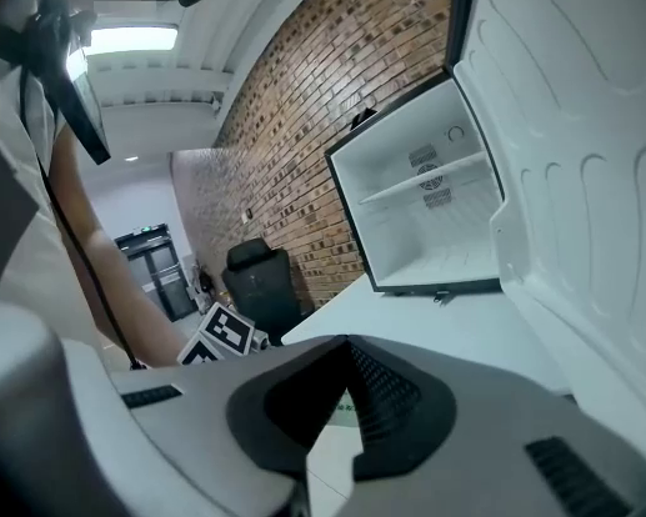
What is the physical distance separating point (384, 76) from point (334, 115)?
0.33 m

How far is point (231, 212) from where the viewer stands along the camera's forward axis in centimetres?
215.6

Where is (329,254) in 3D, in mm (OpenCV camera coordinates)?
(39, -28, 1223)

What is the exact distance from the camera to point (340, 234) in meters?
1.10

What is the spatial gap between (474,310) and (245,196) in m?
1.97

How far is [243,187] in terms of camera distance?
176.8cm

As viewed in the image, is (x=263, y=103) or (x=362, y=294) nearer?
(x=362, y=294)

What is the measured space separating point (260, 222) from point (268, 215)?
172 millimetres

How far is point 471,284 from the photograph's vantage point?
35.7cm

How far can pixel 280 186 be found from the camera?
134.7cm

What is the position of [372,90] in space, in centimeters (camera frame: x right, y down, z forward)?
(21.2, -76.6, 65.0)

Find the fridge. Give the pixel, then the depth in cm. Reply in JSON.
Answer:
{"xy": [432, 207], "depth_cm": 54.9}

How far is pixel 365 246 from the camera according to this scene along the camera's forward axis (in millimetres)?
531

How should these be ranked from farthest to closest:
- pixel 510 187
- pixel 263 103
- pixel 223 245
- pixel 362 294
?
pixel 223 245, pixel 263 103, pixel 362 294, pixel 510 187

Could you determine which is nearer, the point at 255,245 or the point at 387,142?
the point at 387,142

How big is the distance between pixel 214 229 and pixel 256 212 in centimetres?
163.1

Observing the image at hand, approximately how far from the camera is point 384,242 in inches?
22.96

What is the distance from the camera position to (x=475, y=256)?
0.46 m
